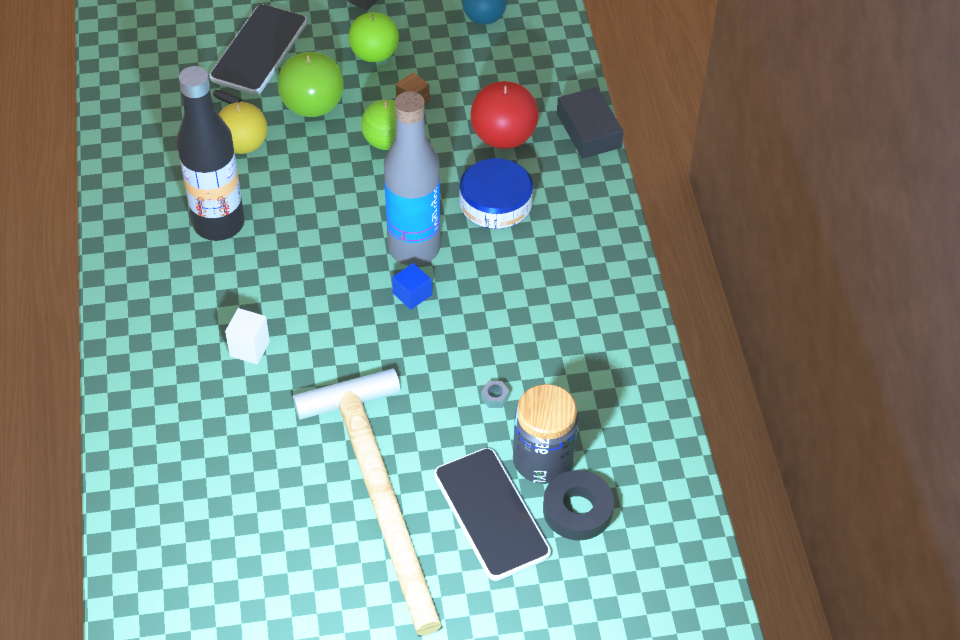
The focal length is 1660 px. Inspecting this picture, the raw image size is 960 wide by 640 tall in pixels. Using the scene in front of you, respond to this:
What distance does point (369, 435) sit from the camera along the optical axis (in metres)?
1.70

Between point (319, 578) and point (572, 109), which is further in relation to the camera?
point (572, 109)

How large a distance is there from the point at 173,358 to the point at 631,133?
1599 mm

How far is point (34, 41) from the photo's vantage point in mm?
3338

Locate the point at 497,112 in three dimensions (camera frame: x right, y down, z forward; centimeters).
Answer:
(2.0, -24.1, 192.5)

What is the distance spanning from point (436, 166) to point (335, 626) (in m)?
0.50

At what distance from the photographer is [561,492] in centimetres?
167.1

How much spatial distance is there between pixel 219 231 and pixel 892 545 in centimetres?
100.9

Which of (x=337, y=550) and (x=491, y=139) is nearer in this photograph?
(x=337, y=550)

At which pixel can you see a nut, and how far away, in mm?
(495, 400), 1744 mm

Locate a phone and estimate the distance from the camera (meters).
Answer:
(492, 514), 1.667 meters

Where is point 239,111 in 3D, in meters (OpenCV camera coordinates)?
(-0.281, -0.244, 1.934)

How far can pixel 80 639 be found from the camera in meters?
2.54

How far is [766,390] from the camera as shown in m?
2.77

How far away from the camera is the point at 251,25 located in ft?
6.87

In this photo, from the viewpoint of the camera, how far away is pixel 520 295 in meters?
1.85

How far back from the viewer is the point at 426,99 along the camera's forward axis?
6.625ft

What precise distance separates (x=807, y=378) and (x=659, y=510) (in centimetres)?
91.3

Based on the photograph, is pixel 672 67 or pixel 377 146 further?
pixel 672 67
